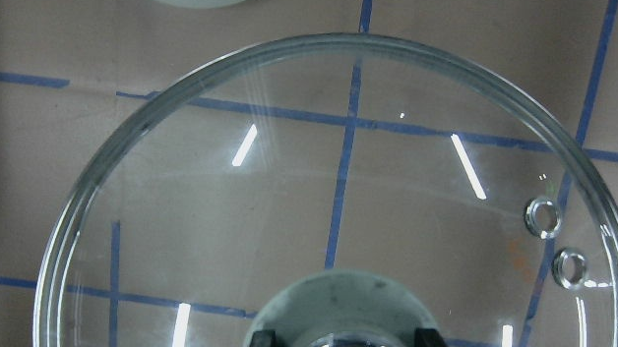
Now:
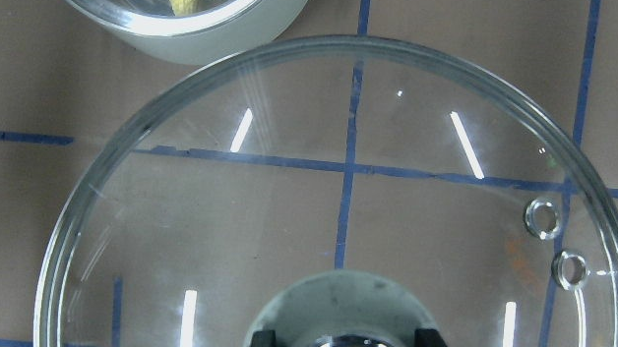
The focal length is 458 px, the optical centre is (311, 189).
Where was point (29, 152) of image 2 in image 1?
[21, 95]
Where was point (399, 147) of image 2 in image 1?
[403, 104]
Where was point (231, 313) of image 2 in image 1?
[228, 263]
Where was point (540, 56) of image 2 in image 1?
[558, 12]
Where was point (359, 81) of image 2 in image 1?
[366, 31]
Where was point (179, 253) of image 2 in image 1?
[176, 203]
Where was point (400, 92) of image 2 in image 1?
hidden
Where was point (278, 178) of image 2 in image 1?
[278, 131]
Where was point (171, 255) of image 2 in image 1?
[168, 205]
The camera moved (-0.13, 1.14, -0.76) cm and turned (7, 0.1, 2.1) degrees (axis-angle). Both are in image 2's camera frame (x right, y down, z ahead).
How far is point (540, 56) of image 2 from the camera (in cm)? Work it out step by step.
In image 1: (558, 12)
Lens distortion: small
Corrected for the turn = (558, 12) rotated by (-7, -0.1, -2.1) degrees = (542, 65)
Disparity in y = 65 - 56 = 9 px, too small to triangulate
Depth by eye ~ 47.9 cm
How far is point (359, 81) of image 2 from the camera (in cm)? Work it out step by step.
In image 1: (366, 31)
Lens distortion: small
Corrected for the turn = (366, 31) rotated by (-7, -0.1, -2.1) degrees = (359, 90)
Disparity in y = 90 - 81 = 9 px, too small to triangulate
Depth by eye ~ 48.0 cm
